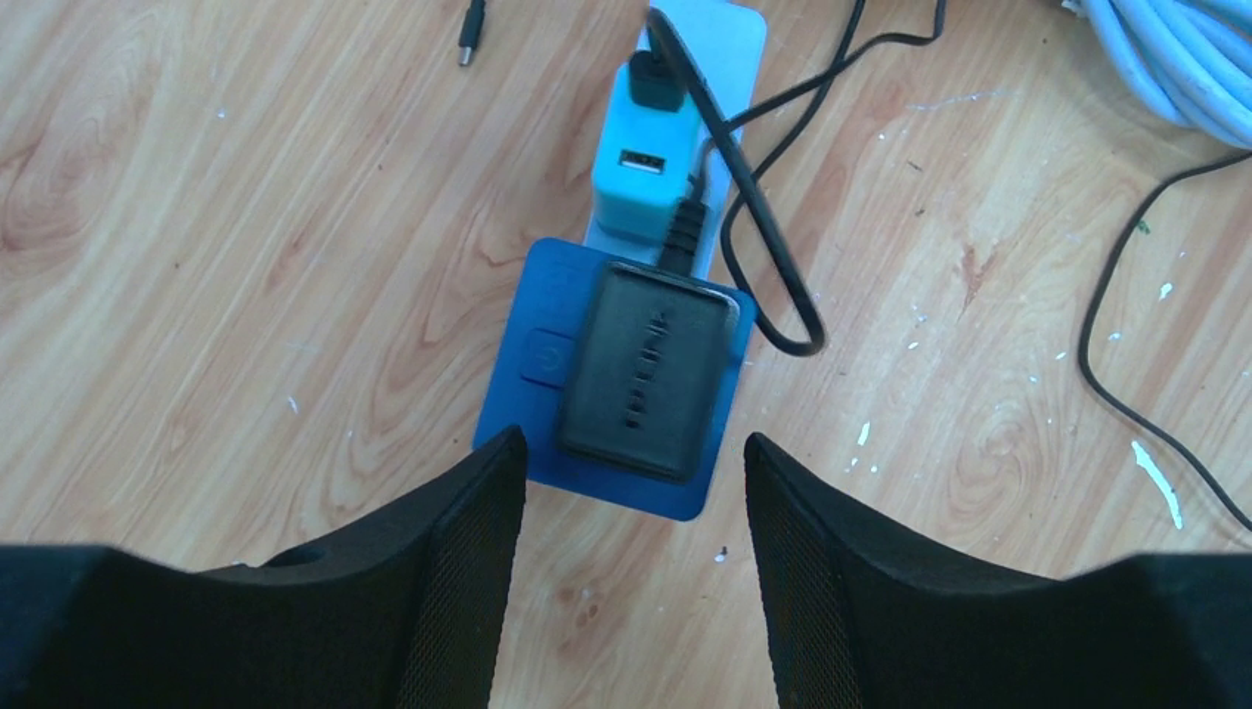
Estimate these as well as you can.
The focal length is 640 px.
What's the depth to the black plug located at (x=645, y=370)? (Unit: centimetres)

approximately 10.9 cm

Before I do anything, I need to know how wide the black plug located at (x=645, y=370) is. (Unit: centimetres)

approximately 2.5 cm

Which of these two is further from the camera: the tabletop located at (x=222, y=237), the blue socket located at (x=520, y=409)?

the tabletop

